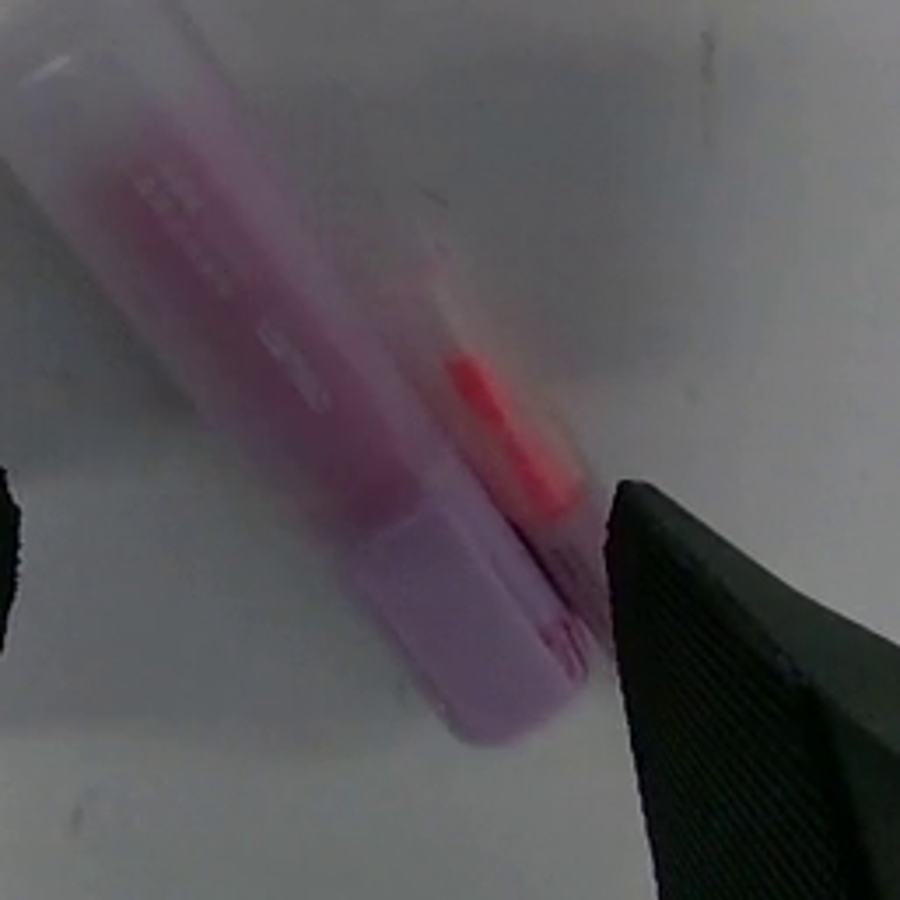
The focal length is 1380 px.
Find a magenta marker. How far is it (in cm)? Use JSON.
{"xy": [103, 99], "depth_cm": 14.7}
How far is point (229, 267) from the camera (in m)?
0.153
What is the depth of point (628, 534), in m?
0.136
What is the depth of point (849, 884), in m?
0.075
